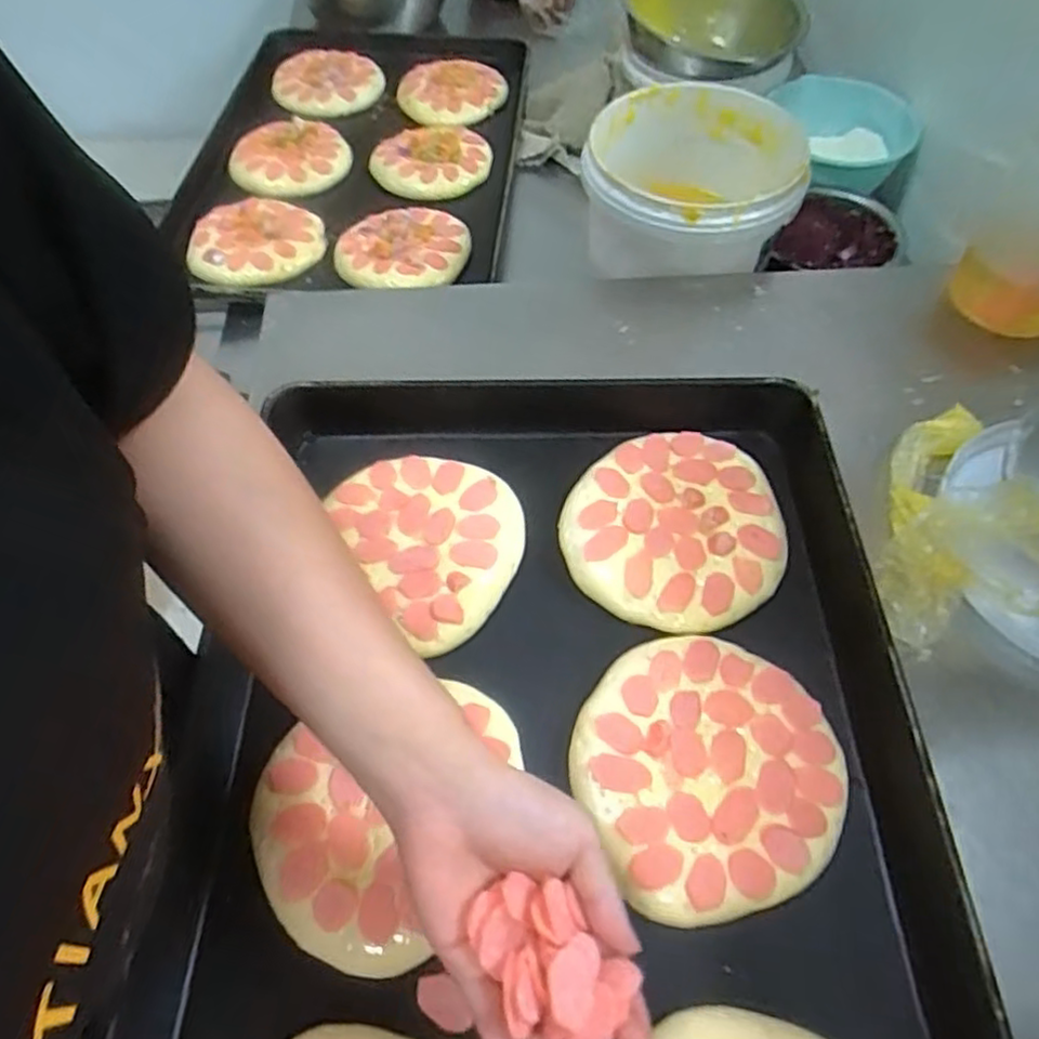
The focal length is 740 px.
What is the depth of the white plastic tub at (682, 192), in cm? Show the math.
Opposite edges: (581, 176), (811, 176)
Physical size ≈ 22.2 cm
Size in the image = 811 − 581 = 230 px
Distance = focal length × physical size ÷ size in the image = 740 × 22.2 ÷ 230 = 71.4 cm
